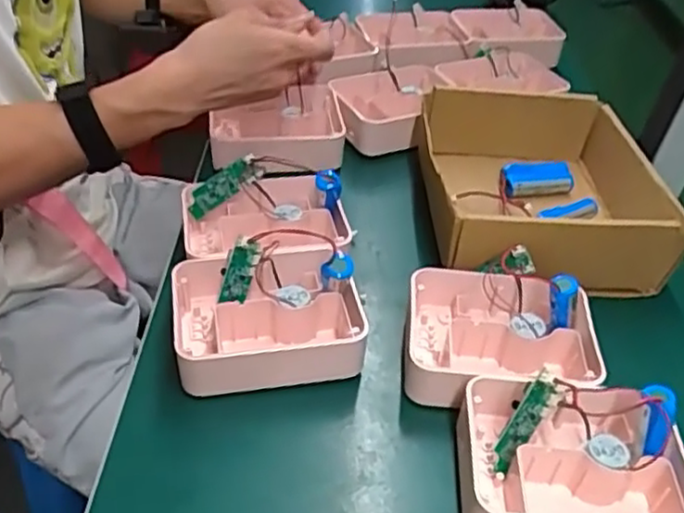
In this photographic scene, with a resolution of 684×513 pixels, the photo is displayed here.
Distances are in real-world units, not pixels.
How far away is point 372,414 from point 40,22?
474mm

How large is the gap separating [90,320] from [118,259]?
10.6 centimetres

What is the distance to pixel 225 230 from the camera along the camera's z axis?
556mm

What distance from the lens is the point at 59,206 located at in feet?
2.35

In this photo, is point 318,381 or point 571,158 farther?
point 571,158

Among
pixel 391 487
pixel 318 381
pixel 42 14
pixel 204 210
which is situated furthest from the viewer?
pixel 42 14

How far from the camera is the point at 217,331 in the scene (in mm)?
485

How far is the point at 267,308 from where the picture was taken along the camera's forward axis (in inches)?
18.95

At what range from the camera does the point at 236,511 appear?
39.8 cm

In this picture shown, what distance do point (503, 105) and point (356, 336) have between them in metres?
0.33

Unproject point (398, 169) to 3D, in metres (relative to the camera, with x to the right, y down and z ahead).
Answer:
(0.057, -0.088, 0.714)

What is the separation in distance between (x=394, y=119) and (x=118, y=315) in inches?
13.42

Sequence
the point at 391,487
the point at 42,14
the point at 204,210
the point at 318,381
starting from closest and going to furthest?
the point at 391,487 → the point at 318,381 → the point at 204,210 → the point at 42,14

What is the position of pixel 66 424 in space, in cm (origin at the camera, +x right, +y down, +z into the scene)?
(-25.5, 15.5, 63.7)

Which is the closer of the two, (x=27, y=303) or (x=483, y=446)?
(x=483, y=446)

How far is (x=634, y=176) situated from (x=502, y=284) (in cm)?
19.3

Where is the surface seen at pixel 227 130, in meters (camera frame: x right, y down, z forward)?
(-0.115, -0.127, 0.702)

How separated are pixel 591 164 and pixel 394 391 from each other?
339 mm

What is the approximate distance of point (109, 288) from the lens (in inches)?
30.28

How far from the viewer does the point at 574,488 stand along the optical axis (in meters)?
0.42

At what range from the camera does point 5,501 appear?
104.2 centimetres

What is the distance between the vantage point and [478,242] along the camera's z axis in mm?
522

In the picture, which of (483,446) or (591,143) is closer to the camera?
(483,446)
